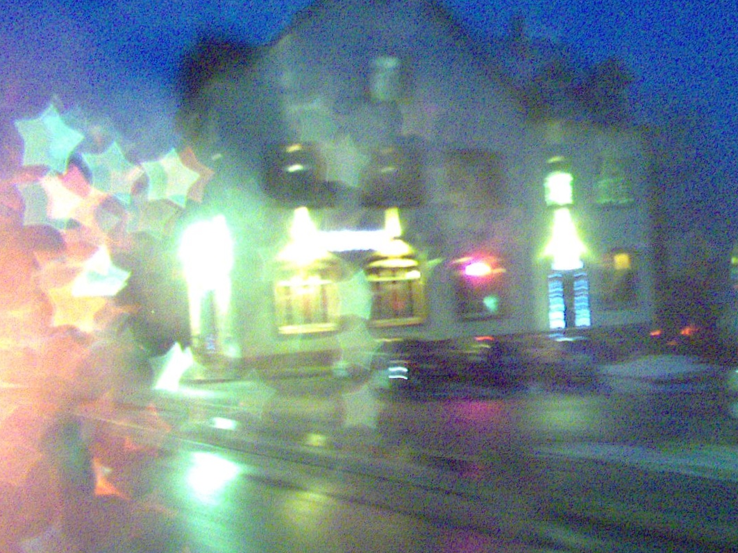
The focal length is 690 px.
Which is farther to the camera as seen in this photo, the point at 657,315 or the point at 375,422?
the point at 657,315

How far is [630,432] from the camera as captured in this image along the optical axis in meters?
9.56

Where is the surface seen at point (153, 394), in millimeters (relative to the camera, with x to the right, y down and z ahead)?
(-4898, 2621, 15804)

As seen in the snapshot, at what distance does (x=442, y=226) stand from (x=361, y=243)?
3418 mm

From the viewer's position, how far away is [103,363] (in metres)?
31.4

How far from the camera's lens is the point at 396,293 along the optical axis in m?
25.7

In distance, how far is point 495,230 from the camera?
27.2 meters

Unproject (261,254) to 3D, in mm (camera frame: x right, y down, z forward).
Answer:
(-3653, -730, 23816)

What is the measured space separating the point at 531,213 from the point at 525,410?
16.6 m

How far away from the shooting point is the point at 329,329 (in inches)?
972

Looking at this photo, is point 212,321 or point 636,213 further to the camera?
point 636,213

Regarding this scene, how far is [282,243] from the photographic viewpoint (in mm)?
24106

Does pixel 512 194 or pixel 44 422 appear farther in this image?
pixel 512 194

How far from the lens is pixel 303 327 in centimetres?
2438

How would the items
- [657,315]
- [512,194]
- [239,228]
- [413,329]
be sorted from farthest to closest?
[657,315] → [512,194] → [413,329] → [239,228]

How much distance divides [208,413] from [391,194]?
16.2 m

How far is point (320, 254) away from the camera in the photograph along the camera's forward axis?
2458 cm

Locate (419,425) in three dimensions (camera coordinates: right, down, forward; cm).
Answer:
(75, 213, 1003)

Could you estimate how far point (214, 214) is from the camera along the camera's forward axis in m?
26.0

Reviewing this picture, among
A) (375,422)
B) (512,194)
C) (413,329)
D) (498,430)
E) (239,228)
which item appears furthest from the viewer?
(512,194)

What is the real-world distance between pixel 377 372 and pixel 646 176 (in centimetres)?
1800

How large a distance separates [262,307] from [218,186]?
198 inches

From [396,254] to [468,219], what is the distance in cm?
337
